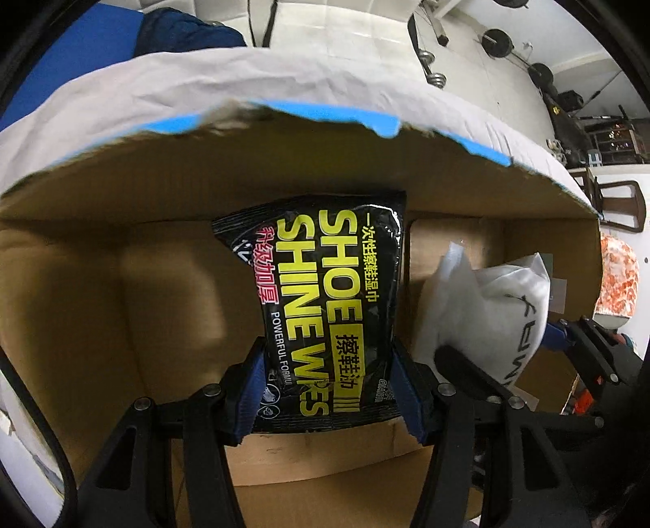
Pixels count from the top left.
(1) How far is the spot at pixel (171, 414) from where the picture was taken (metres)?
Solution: 0.062 metres
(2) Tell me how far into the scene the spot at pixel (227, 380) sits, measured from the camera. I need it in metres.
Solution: 0.079 metres
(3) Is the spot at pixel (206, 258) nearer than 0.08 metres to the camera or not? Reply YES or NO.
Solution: NO
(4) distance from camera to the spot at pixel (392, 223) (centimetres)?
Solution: 9.3 centimetres
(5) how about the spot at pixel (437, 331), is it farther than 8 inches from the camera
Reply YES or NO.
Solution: NO
